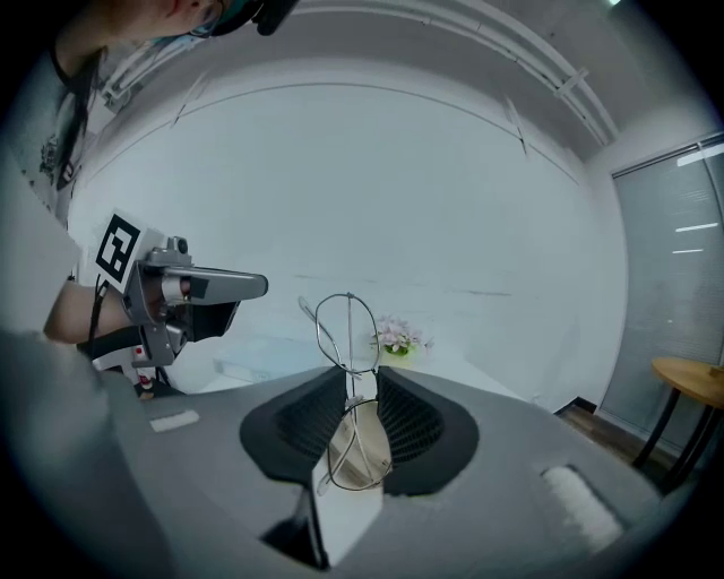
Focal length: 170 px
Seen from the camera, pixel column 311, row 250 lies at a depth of 0.633 m.
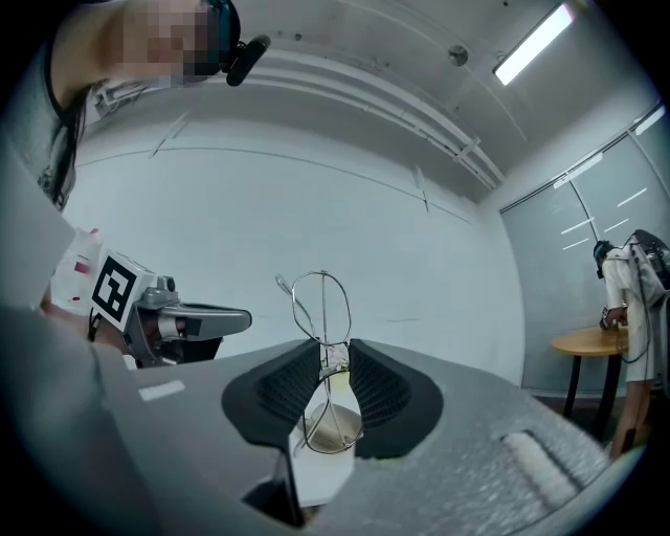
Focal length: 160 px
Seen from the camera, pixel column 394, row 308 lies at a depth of 0.928 m.
